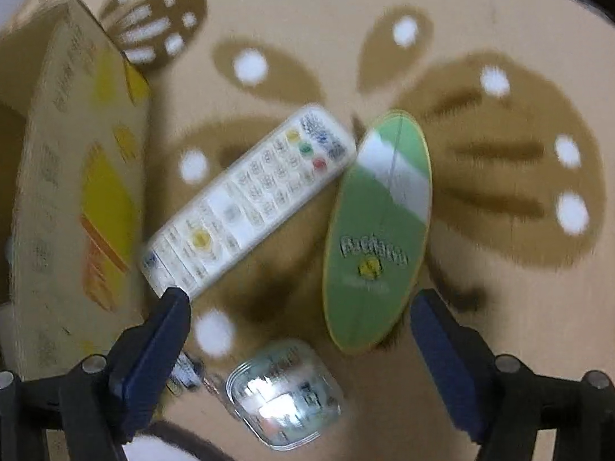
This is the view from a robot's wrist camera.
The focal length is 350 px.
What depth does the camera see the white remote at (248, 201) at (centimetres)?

19.4 cm from the camera.

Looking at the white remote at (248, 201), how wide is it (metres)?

0.045 m, roughly.

